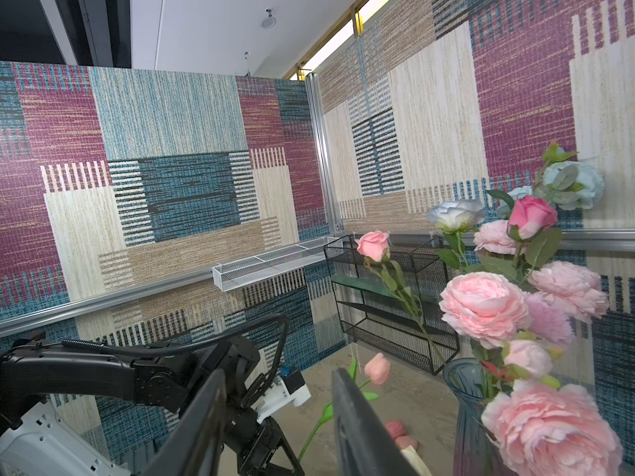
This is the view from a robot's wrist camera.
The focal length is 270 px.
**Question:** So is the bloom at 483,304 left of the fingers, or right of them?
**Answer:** Right.

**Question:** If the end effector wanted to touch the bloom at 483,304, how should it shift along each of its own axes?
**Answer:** Right: 0.205 meters, down: 0.091 meters, forward: 0.152 meters.

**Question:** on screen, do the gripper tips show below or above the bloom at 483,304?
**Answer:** Below.

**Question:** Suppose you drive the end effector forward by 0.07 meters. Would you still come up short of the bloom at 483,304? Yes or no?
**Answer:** Yes.

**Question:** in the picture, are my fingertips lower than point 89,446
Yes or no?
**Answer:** No.

